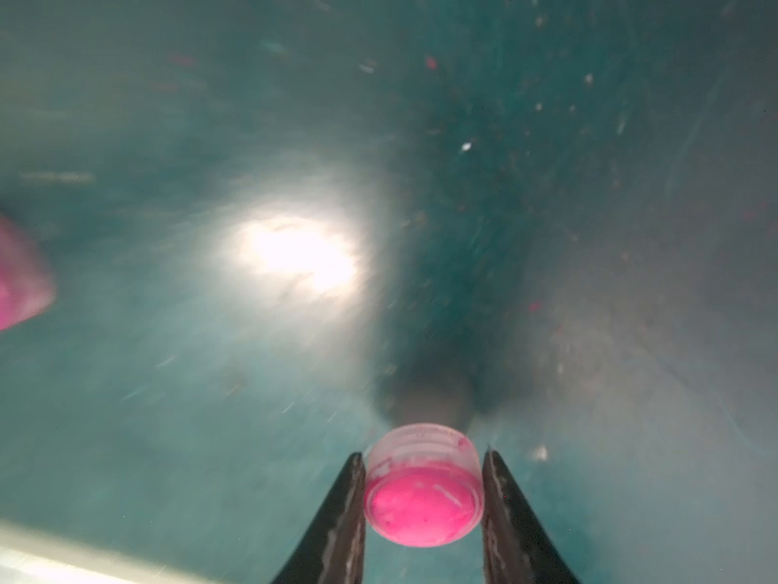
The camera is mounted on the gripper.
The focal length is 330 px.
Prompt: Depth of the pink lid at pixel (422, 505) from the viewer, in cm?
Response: 8.3 centimeters.

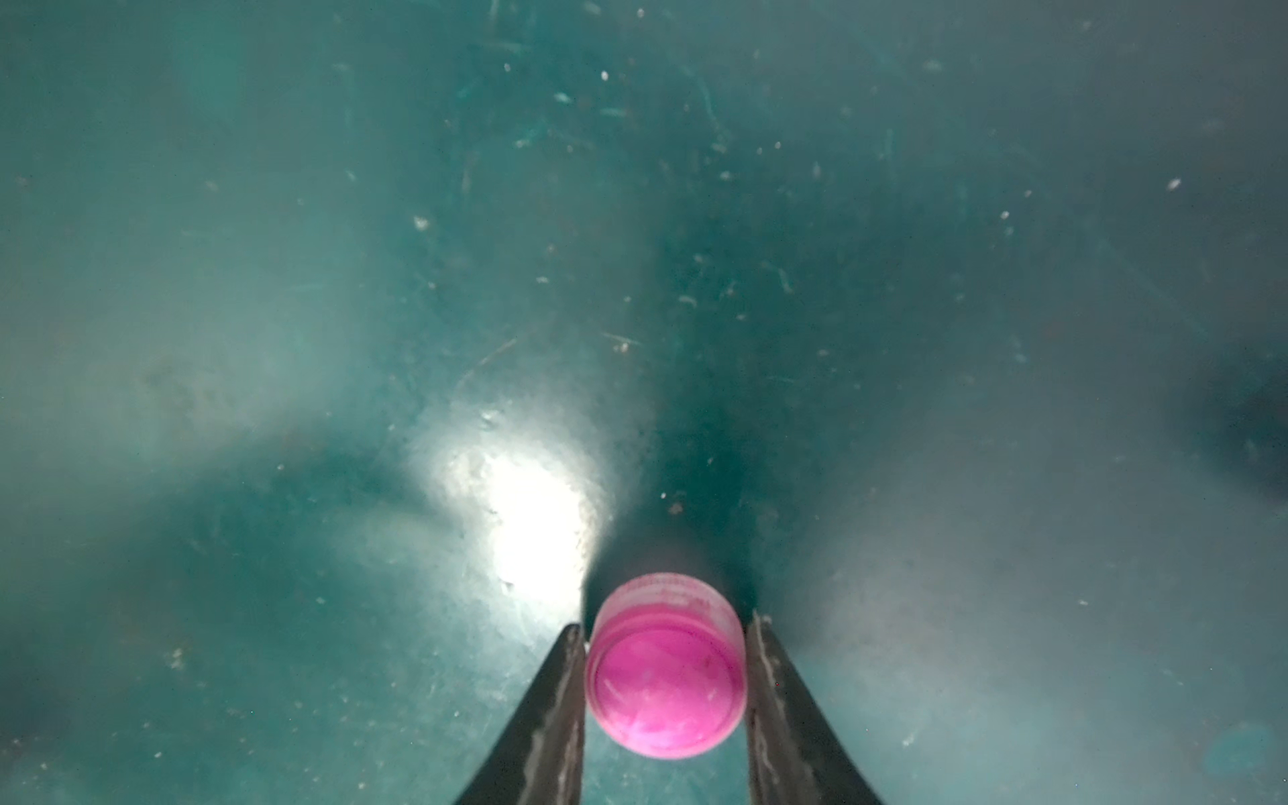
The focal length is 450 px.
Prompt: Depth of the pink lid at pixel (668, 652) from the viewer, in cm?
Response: 8.3 centimeters.

